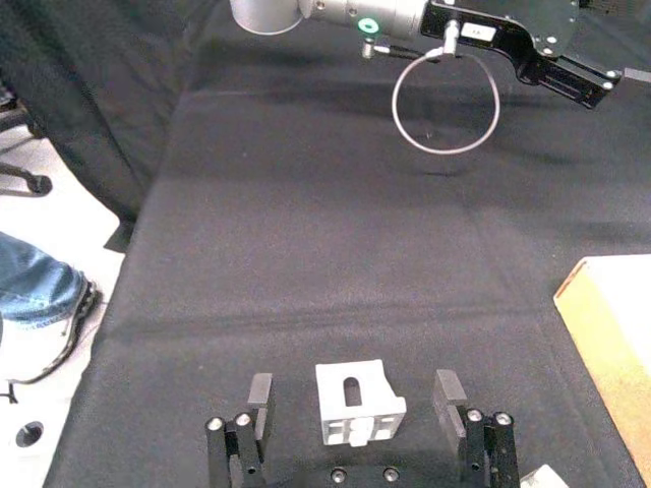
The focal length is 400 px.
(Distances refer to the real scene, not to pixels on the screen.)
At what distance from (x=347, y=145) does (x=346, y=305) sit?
0.16 metres

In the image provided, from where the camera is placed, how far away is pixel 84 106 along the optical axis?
0.92m

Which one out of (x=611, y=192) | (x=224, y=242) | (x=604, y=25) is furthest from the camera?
(x=604, y=25)

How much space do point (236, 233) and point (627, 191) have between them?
12.25 inches

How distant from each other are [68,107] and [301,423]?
1014 mm

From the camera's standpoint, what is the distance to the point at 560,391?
211 mm

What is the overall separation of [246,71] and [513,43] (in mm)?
262

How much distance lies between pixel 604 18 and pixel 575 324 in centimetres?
56.1

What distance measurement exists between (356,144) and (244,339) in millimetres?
197

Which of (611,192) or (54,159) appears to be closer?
(611,192)

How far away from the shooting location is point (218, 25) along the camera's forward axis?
1.574 ft

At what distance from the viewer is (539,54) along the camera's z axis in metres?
0.25

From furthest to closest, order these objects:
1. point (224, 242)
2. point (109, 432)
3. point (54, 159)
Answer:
point (54, 159) > point (224, 242) > point (109, 432)

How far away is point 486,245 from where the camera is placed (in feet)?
0.91

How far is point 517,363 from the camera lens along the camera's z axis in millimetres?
221

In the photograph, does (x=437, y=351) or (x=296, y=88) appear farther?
(x=296, y=88)

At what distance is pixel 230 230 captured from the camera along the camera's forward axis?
27.8 cm

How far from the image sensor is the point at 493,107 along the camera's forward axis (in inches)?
15.40

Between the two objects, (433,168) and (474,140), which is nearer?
(433,168)

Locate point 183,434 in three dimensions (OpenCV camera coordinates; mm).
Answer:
(-68, 92, 193)

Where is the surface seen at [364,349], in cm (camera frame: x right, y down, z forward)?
(2.2, 5.8, 22.4)

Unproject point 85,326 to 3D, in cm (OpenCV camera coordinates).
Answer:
(-60.9, 21.0, 101.3)

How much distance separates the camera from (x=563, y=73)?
25.4 cm
